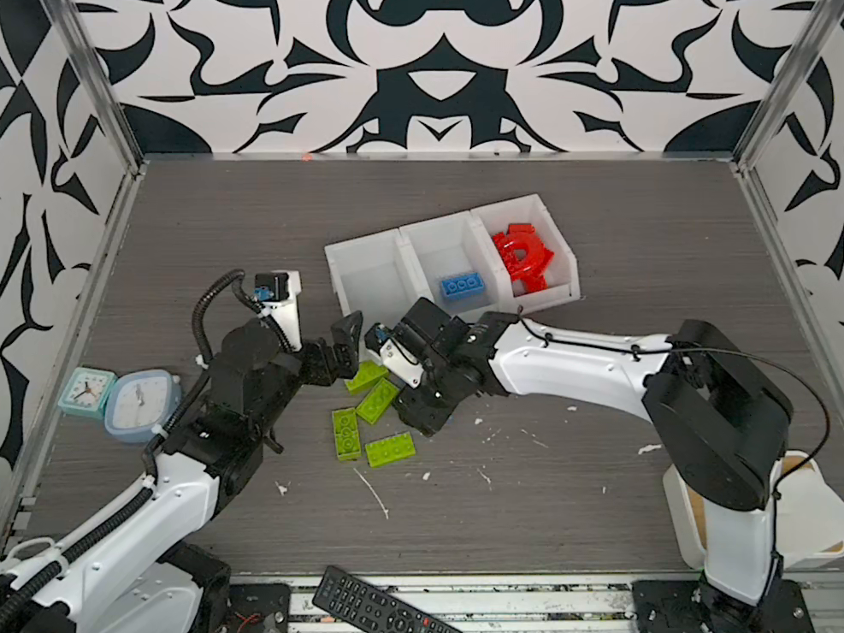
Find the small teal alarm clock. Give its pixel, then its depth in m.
(87, 393), 0.912 m
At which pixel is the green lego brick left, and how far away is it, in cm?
(346, 425), 89.1 cm
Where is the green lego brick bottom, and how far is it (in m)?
(395, 449), 0.879 m
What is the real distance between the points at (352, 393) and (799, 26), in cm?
93.7
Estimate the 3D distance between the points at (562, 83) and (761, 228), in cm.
45.5
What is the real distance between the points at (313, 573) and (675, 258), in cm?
77.4
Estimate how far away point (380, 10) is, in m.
1.058
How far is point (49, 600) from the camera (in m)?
0.435
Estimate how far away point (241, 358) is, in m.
0.630
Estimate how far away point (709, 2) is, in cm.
104.3
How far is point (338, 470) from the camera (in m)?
0.867
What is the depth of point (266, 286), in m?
0.722
